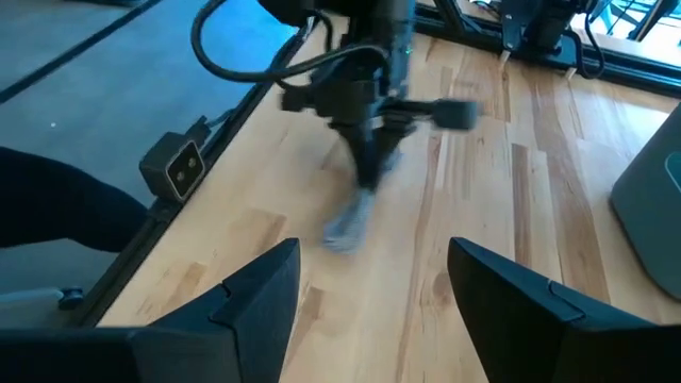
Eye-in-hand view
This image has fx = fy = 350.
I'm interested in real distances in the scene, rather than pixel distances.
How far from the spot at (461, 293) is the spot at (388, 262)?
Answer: 8.7 in
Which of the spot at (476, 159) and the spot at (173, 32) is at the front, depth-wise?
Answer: the spot at (476, 159)
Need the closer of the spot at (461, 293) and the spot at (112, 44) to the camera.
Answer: the spot at (461, 293)
